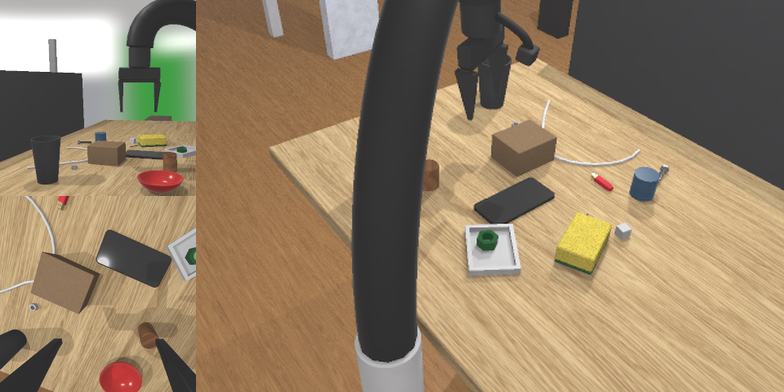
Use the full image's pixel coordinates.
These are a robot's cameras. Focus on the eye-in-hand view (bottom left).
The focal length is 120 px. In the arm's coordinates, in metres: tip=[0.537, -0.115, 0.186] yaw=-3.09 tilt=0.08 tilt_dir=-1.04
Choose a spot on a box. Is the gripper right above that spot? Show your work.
Box: pixel (64, 282)
Going straight down, the gripper lands at: (116, 299)
Error right in the image: about -0.092 m
Error up in the image: about 0.049 m
Image right, in the arm's axes = (cos(yaw), sin(yaw)) = (cos(-3.09), sin(-3.09)) = (-0.999, -0.052)
Image up, in the arm's axes = (-sin(yaw), cos(yaw)) = (0.052, -0.999)
Move = error right * image right + error up * image up = -0.092 * (-0.999, -0.052) + 0.049 * (0.052, -0.999) = (0.094, -0.044) m
New position = tip + move = (0.537, -0.115) + (0.094, -0.044) = (0.631, -0.159) m
Distance to move = sqrt(0.094^2 + (-0.044)^2) = 0.104 m
Lined up (within 0.02 m)? 0.104 >= 0.02, so no
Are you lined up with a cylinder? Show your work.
Cylinder: pixel (147, 335)
Going straight down, the gripper lands at: (116, 299)
Error right in the image: about 0.065 m
Error up in the image: about -0.060 m
Image right, in the arm's axes = (cos(yaw), sin(yaw)) = (cos(-3.09), sin(-3.09)) = (-0.999, -0.052)
Image up, in the arm's axes = (-sin(yaw), cos(yaw)) = (0.052, -0.999)
Move = error right * image right + error up * image up = 0.065 * (-0.999, -0.052) + (-0.060) * (0.052, -0.999) = (-0.068, 0.057) m
New position = tip + move = (0.537, -0.115) + (-0.068, 0.057) = (0.469, -0.058) m
Distance to move = sqrt((-0.068)^2 + 0.057^2) = 0.089 m
Lined up (within 0.02 m)? 0.089 >= 0.02, so no
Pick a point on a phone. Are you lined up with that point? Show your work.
Phone: pixel (132, 259)
Going straight down, the gripper lands at: (116, 299)
Error right in the image: about 0.036 m
Error up in the image: about 0.090 m
Image right, in the arm's axes = (cos(yaw), sin(yaw)) = (cos(-3.09), sin(-3.09)) = (-0.999, -0.052)
Image up, in the arm's axes = (-sin(yaw), cos(yaw)) = (0.052, -0.999)
Move = error right * image right + error up * image up = 0.036 * (-0.999, -0.052) + 0.090 * (0.052, -0.999) = (-0.031, -0.092) m
New position = tip + move = (0.537, -0.115) + (-0.031, -0.092) = (0.506, -0.207) m
Distance to move = sqrt((-0.031)^2 + (-0.092)^2) = 0.097 m
Lined up (within 0.02 m)? 0.097 >= 0.02, so no
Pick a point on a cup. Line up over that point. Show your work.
Cup: pixel (1, 351)
Going straight down, the gripper lands at: (116, 299)
Error right in the image: about -0.235 m
Error up in the image: about -0.094 m
Image right, in the arm's axes = (cos(yaw), sin(yaw)) = (cos(-3.09), sin(-3.09)) = (-0.999, -0.052)
Image up, in the arm's axes = (-sin(yaw), cos(yaw)) = (0.052, -0.999)
Move = error right * image right + error up * image up = -0.235 * (-0.999, -0.052) + (-0.094) * (0.052, -0.999) = (0.230, 0.106) m
New position = tip + move = (0.537, -0.115) + (0.230, 0.106) = (0.767, -0.009) m
Distance to move = sqrt(0.230^2 + 0.106^2) = 0.253 m
Lined up before the move (within 0.02 m)? 0.253 >= 0.02, so no
